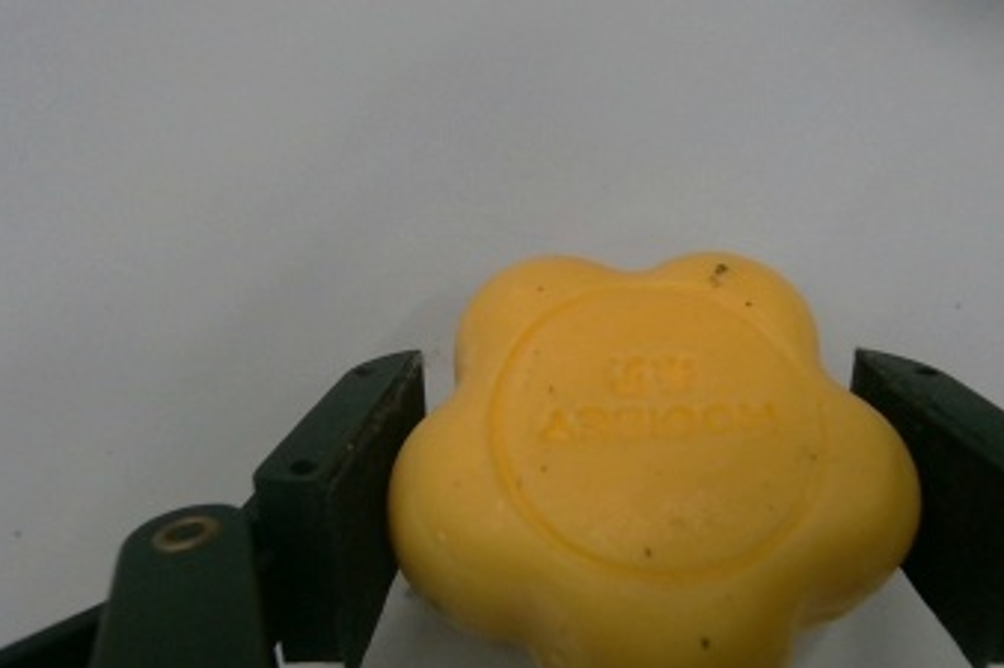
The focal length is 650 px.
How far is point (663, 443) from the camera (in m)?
0.067
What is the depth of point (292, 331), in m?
0.122
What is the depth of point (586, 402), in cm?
6.9
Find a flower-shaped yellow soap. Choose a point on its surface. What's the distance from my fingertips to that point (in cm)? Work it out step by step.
Where the fingertips would meet: at (622, 399), depth ≈ 11.4 cm
Flower-shaped yellow soap: at (652, 503), depth ≈ 6.4 cm
Forward = object depth − fingertip depth = 6.4 − 11.4 = -5.0 cm
Right of the fingertips ≈ -0.1 cm
Down from the fingertips ≈ 0.7 cm
Straight-line distance = √(forward² + right² + down²) = √((-5.0)² + (-0.1)² + 0.7²) = 5.0 cm
